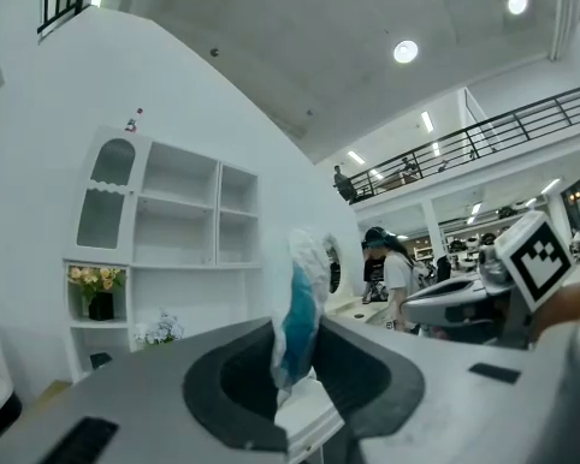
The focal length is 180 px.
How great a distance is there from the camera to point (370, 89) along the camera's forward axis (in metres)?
3.680

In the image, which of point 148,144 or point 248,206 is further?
point 248,206

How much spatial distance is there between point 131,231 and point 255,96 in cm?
501.9

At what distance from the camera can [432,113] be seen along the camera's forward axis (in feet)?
12.725

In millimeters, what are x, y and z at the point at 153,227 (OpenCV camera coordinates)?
(-790, -19, 913)

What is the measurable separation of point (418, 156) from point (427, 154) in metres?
0.270

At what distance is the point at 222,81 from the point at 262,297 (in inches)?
82.07

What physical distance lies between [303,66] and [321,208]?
3.948 meters

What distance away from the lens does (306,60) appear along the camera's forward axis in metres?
3.259

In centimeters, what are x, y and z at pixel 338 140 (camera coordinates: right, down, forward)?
(149.2, -284.5, 507.4)

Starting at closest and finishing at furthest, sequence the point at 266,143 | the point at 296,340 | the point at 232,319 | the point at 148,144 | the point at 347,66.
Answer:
1. the point at 296,340
2. the point at 148,144
3. the point at 232,319
4. the point at 266,143
5. the point at 347,66

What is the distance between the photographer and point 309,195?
1977 mm

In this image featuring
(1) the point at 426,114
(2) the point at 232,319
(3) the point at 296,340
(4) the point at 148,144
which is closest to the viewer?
(3) the point at 296,340

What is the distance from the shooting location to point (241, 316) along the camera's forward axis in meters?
1.159

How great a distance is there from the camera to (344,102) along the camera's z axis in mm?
4166

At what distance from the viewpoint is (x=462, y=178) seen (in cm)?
268.5

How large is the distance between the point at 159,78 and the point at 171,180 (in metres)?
0.980

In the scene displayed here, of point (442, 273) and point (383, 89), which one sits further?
point (383, 89)

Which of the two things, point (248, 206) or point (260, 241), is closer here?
point (260, 241)

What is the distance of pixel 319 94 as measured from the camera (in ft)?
13.321

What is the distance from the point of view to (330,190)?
2.326 metres

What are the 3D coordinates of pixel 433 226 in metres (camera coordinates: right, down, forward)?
(2.826, -0.087, 2.980)
